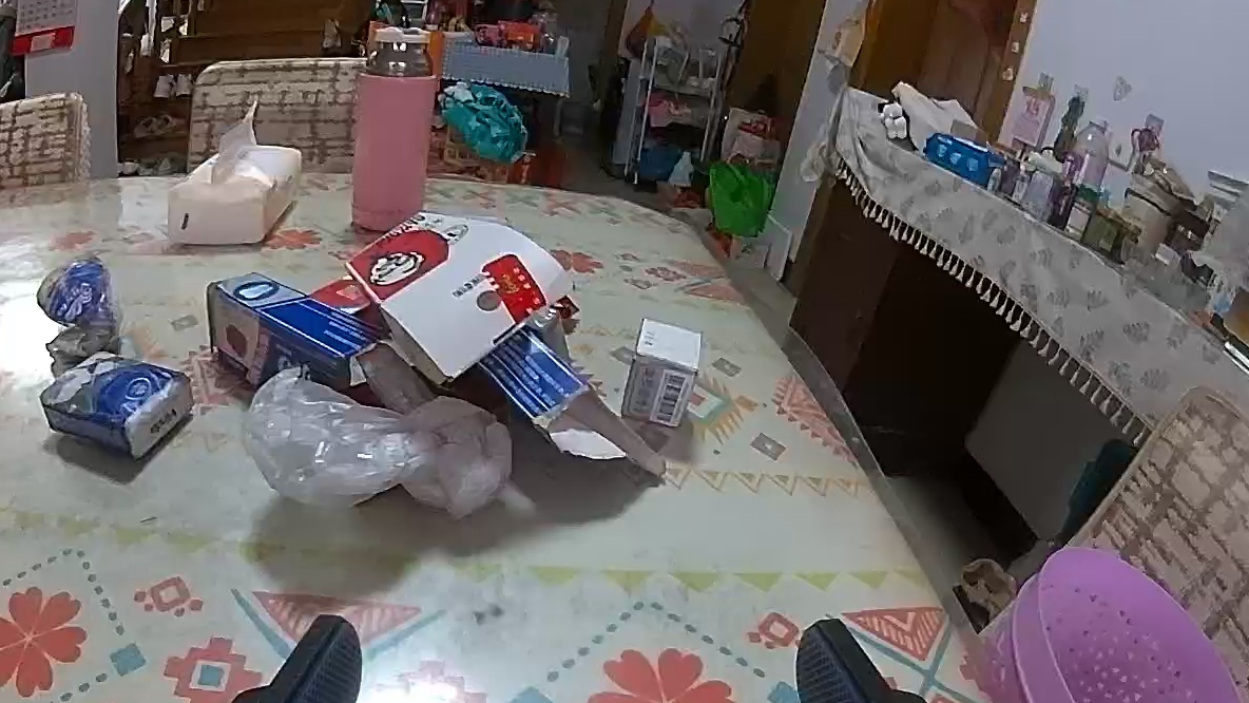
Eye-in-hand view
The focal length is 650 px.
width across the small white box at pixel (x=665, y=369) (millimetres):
35
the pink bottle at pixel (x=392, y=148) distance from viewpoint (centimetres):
49.8
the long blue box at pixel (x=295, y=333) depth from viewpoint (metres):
0.286
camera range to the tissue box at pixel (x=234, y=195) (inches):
17.9
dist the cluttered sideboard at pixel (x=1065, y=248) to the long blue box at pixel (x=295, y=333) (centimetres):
113.8
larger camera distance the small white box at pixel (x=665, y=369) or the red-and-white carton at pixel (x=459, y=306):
small white box
